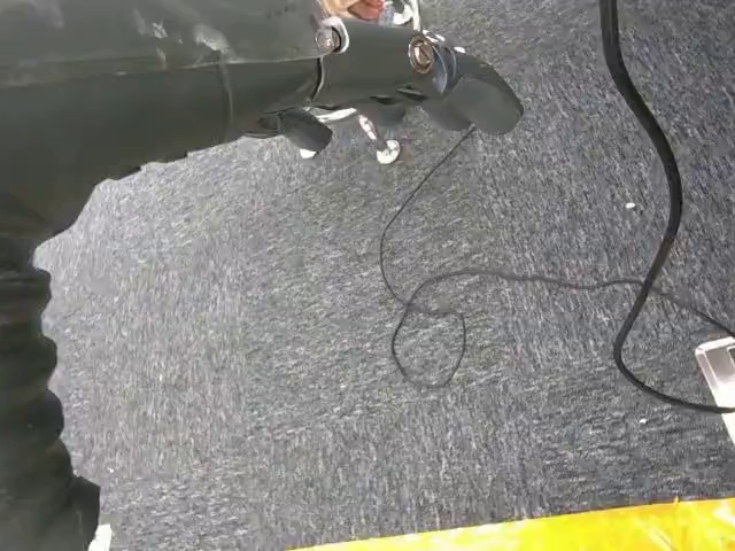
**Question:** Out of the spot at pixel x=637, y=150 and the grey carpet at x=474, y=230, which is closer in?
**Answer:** spot at pixel x=637, y=150

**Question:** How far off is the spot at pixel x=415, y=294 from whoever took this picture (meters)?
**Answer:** 0.747

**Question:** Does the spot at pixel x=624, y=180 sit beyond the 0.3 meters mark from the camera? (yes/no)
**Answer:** yes

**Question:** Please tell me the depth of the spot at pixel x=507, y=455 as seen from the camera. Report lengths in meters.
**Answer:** 0.592

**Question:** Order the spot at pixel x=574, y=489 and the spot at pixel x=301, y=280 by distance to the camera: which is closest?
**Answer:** spot at pixel x=574, y=489

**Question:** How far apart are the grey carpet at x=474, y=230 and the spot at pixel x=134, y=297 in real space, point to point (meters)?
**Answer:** 0.841

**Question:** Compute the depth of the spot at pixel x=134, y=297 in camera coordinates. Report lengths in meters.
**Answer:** 1.174

